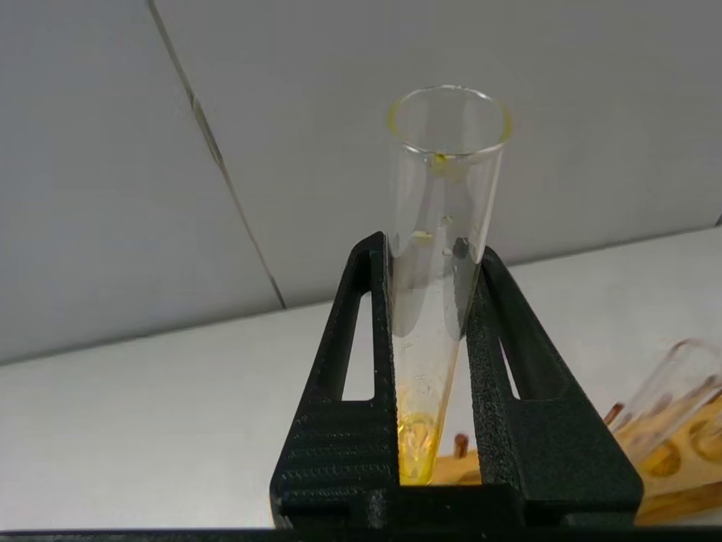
### What's farther from the viewpoint: pixel x=53, y=430 or pixel x=232, y=67?
pixel x=53, y=430

### Need to know the nearer one: pixel x=576, y=402 or pixel x=687, y=360.
pixel x=576, y=402

### Estimate depth: pixel x=525, y=157. I need it in inches. Digits only.
13.8

### Has pixel x=335, y=242 got more than 10 inches of space between it and the camera?
Yep

